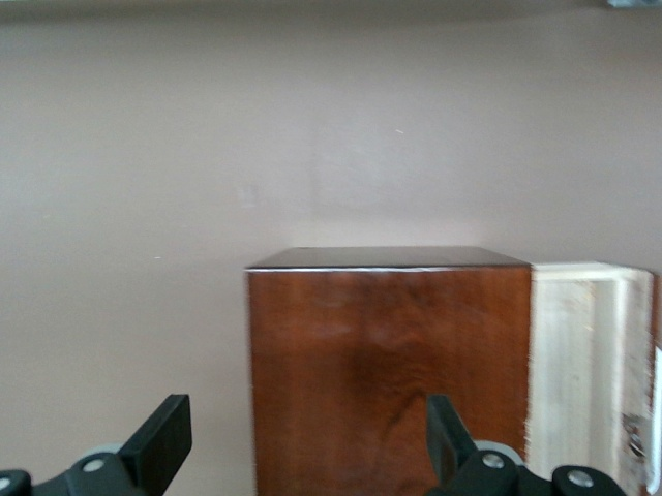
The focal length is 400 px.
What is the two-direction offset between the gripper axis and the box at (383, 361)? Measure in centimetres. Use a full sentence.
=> The alignment correction needed for the box at (383, 361) in the tool frame is 5.5 cm right and 5.5 cm down.
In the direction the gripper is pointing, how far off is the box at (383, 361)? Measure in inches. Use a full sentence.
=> The forward offset of the box at (383, 361) from the gripper's fingertips along the tool axis is 7.9 in.
